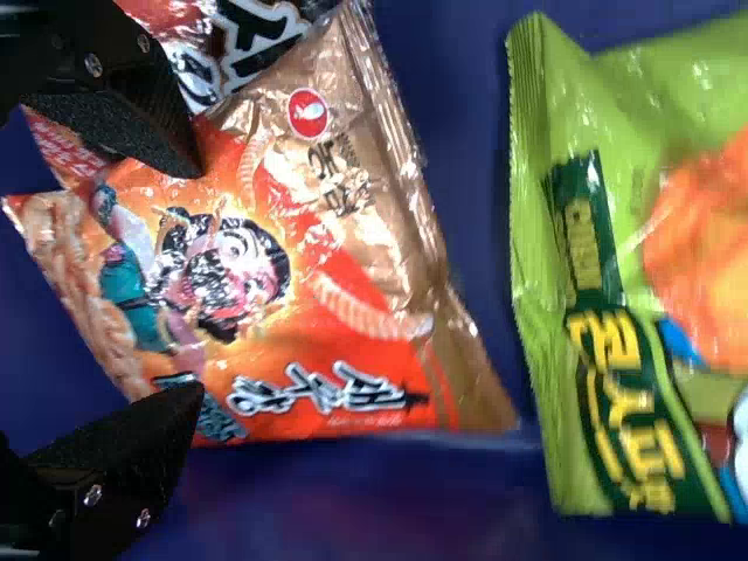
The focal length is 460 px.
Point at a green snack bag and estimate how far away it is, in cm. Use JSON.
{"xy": [629, 210], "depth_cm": 12.4}
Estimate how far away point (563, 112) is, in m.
0.133
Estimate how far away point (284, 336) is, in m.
0.200
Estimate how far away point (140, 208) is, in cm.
19.8
